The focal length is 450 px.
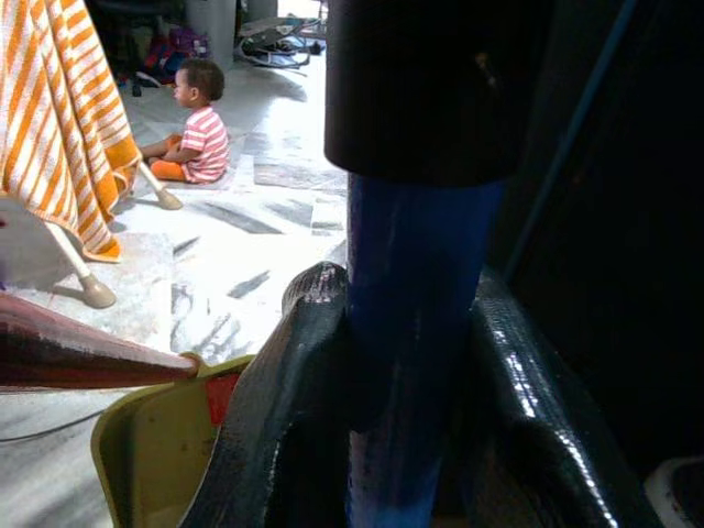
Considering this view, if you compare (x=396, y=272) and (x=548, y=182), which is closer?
(x=396, y=272)

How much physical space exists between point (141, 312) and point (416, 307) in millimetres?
1207

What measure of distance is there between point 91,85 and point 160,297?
54.8 centimetres

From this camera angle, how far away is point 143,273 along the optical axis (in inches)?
49.41

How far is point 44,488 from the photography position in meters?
0.793

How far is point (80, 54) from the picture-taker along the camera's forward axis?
1.036 meters

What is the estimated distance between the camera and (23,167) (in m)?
0.980

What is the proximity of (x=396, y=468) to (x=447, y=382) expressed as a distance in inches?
1.02

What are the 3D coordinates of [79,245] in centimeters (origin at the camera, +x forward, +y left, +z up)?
(115.7, 70.4, 3.9)

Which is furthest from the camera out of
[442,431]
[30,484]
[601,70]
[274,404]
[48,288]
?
[48,288]

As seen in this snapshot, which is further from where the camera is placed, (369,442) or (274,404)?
(369,442)

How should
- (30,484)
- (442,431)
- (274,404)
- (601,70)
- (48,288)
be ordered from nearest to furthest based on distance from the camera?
(274,404) → (442,431) → (601,70) → (30,484) → (48,288)

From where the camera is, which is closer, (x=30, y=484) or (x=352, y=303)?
(x=352, y=303)

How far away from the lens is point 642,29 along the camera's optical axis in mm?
366

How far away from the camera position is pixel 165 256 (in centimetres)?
132.6

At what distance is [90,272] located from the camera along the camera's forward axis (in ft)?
3.683

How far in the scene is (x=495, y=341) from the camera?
0.065 m

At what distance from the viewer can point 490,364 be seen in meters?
0.063

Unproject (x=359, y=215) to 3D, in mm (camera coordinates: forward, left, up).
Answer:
(62, -1, 6)

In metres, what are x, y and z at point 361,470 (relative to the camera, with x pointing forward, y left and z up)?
(0.090, -0.002, -0.042)

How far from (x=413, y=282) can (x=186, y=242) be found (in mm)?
1431

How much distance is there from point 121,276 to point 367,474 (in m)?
1.306
